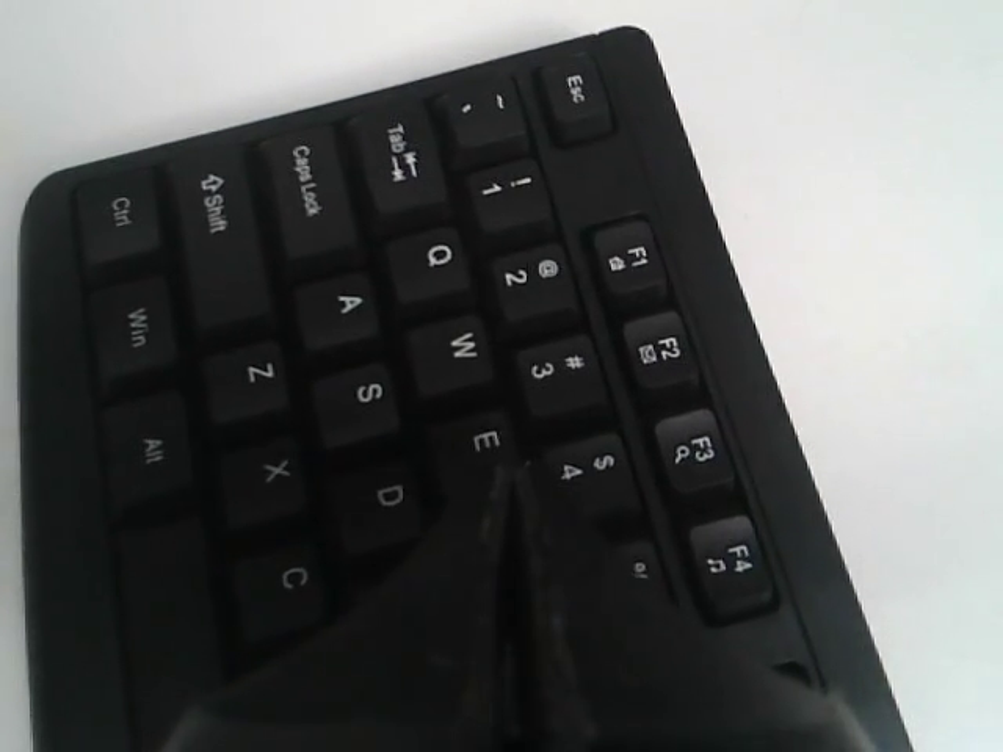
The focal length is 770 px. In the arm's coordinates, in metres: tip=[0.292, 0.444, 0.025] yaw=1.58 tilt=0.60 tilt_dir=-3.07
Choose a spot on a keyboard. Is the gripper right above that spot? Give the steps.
Keyboard: pixel (301, 321)
Where the gripper would land: (510, 559)
Offset right in the picture ≈ -0.041 m
Offset up in the picture ≈ 0.043 m
Picture right, in the arm's axes = (cos(yaw), sin(yaw)) = (cos(1.58), sin(1.58)) = (-0.009, 1.000)
Picture up, in the arm's axes = (-sin(yaw), cos(yaw)) = (-1.000, -0.009)
Move = offset right × picture right + offset up × picture up = -0.041 × (-0.009, 1.000) + 0.043 × (-1.000, -0.009) = (-0.043, -0.041) m
New position = tip + move = (0.292, 0.444) + (-0.043, -0.041) = (0.249, 0.403) m
Length of the move = √((-0.043)² + (-0.041)²) = 0.059 m
Lined up (within 0.02 m)? 0.059 ≥ 0.02, so no
